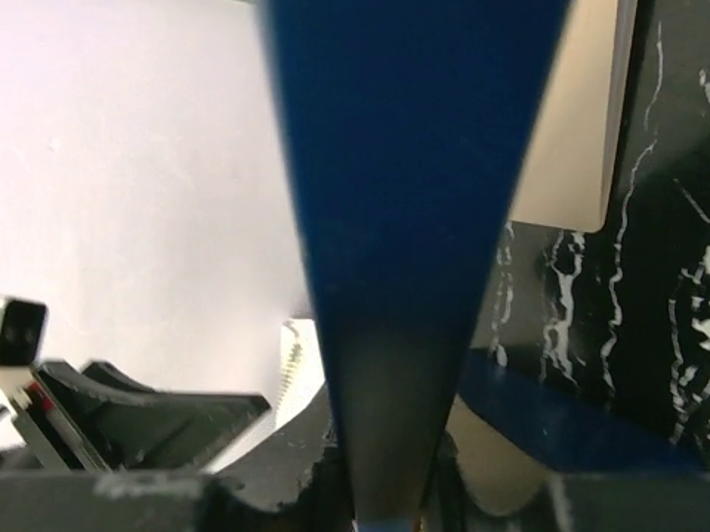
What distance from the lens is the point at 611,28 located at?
11.90 inches

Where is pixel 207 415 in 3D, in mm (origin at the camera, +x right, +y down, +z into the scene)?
(-83, 85, 330)

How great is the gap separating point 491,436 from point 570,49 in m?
0.303

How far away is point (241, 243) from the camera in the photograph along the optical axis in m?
0.717

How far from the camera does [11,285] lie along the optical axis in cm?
62.3

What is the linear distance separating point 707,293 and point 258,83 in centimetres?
55.8

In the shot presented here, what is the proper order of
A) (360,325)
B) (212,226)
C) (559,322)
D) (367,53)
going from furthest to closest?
(212,226) > (559,322) > (360,325) > (367,53)

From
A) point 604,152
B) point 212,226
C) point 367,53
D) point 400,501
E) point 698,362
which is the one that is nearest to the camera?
point 367,53

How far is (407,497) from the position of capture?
3.71 inches

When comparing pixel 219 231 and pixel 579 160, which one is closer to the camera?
pixel 579 160

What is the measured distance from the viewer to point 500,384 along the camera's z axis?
361mm

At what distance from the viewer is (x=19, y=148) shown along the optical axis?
0.604 meters

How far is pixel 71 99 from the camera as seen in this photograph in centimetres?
61.6

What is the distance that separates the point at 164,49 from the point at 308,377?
1.285 ft

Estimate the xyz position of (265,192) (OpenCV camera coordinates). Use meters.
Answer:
(-0.108, -0.088, 0.719)

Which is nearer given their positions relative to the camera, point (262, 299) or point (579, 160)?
point (579, 160)

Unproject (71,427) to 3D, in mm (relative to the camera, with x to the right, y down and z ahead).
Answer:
(-153, 88, 317)

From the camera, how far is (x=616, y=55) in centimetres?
30.2

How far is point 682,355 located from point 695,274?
1.60 inches

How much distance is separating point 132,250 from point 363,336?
0.656 m

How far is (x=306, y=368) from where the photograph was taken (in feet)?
2.233

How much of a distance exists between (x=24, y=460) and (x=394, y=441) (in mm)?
321

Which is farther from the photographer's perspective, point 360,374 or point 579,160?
point 579,160
